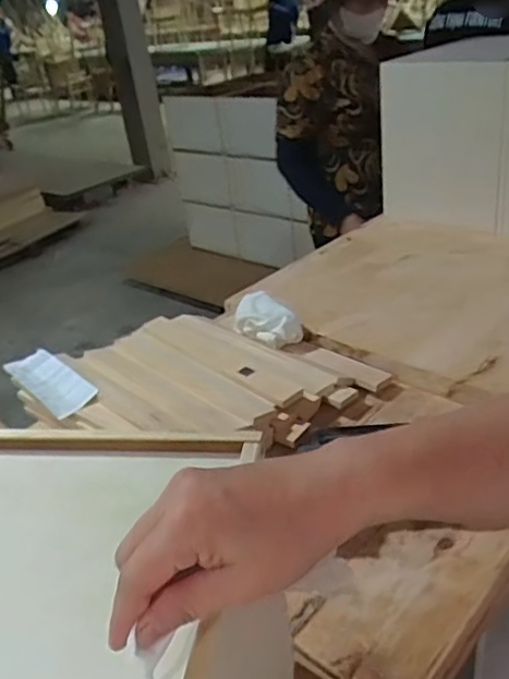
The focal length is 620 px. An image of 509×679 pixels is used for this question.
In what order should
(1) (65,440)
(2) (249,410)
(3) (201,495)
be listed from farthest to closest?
(2) (249,410)
(1) (65,440)
(3) (201,495)

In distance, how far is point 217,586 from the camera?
0.960ft

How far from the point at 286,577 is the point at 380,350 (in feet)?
2.26

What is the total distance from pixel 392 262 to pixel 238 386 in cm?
50.6

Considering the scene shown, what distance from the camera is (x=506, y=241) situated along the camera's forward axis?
129.6 centimetres

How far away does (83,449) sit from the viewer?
479 mm

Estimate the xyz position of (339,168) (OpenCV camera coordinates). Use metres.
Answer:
(0.214, -0.430, 1.554)

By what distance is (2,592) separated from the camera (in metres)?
0.36

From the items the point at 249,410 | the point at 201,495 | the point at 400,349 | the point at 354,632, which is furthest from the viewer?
the point at 400,349

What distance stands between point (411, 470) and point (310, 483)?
52 millimetres

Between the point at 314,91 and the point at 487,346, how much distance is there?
2.601 ft

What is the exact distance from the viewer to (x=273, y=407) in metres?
0.85

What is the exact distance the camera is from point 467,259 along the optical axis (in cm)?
121.6

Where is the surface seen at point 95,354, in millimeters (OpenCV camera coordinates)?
(-257, 24, 1018)

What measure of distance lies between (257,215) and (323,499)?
2.64 m

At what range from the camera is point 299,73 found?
1415mm

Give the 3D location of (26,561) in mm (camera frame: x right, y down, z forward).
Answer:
(-136, 133, 380)

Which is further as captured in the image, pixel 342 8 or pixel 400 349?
pixel 342 8

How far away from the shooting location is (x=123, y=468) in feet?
1.52

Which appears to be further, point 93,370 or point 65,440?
point 93,370

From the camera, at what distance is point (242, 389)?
0.89m

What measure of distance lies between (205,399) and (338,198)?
87.5 cm
